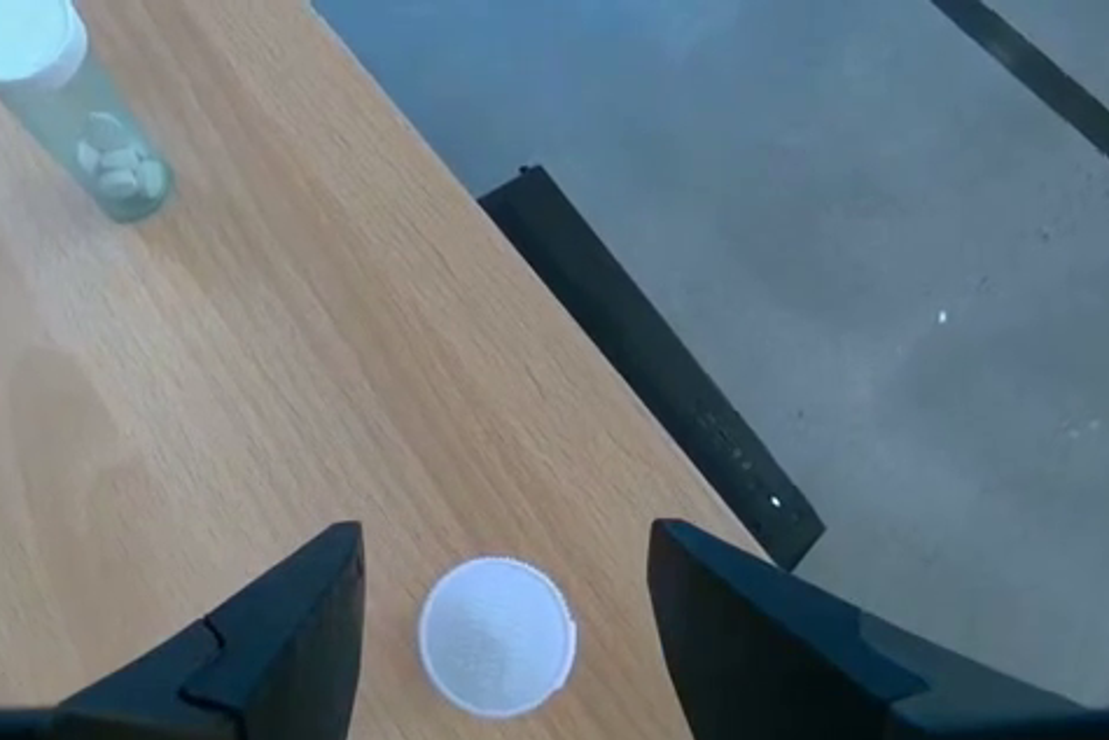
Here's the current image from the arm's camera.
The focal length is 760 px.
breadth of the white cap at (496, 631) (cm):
2.6
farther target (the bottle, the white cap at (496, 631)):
bottle
